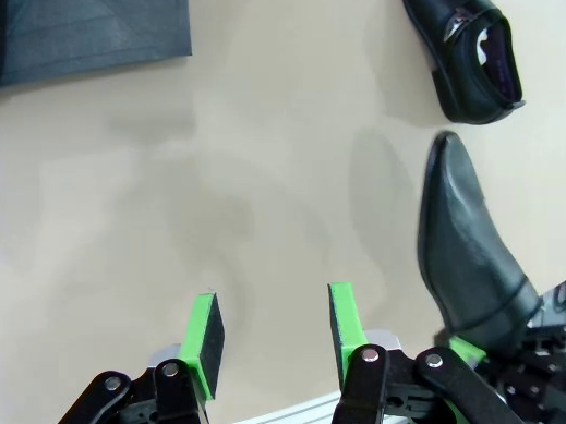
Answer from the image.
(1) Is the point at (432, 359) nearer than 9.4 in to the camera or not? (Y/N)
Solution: Y.
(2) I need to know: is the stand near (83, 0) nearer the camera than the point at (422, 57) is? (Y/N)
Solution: Y.
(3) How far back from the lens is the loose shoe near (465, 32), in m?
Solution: Approx. 0.372 m.
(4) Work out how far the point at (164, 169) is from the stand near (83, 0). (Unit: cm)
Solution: Approx. 17.1 cm.
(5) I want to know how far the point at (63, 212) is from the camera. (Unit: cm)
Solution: Approx. 33.1 cm.
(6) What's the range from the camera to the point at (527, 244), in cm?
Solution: Approx. 54.6 cm.
